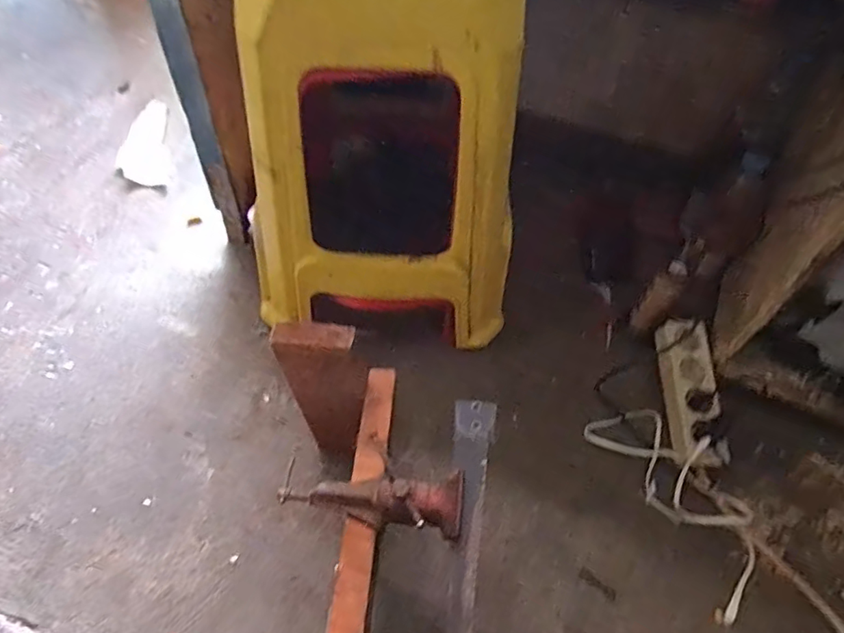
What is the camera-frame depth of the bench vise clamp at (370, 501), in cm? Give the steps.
Edges: (278, 499), (462, 507)
Physical size across the line of sight ~ 17.4 cm
Apparent size = sqrt((462 - 278)**2 + (507 - 499)**2) = 184 px
Focal length ~ 540 px
Depth = focal length * physical size / apparent size = 540 * 17.4 / 184 = 51.1 cm
